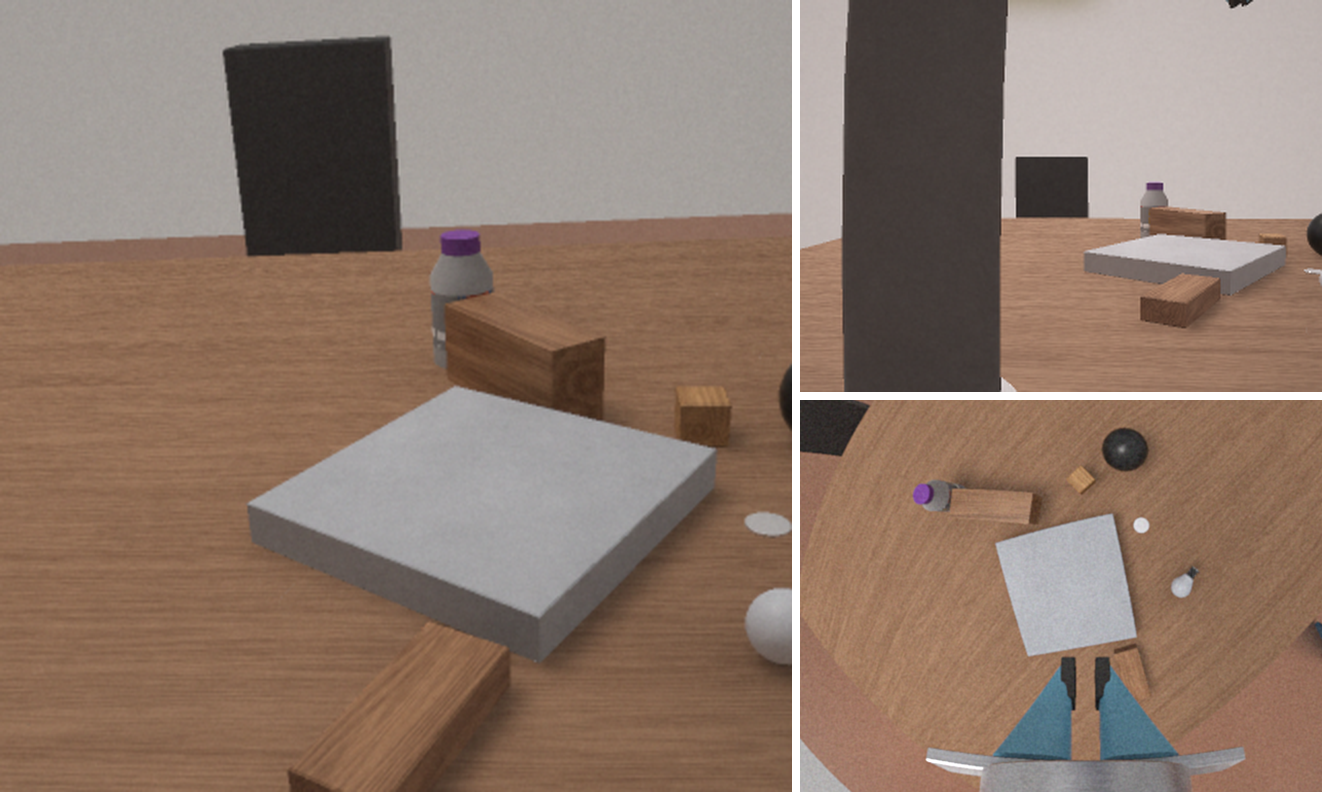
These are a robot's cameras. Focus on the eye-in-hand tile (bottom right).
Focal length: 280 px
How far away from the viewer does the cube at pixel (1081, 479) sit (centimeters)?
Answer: about 38.7 cm
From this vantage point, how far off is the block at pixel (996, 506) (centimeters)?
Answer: about 38.6 cm
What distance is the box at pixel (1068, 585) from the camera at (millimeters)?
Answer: about 431 mm
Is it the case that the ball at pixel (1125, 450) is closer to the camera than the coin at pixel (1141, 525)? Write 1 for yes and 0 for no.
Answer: 1
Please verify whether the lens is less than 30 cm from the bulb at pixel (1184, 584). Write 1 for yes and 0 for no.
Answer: 0
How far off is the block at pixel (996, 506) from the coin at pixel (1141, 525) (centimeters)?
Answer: about 21.7 cm
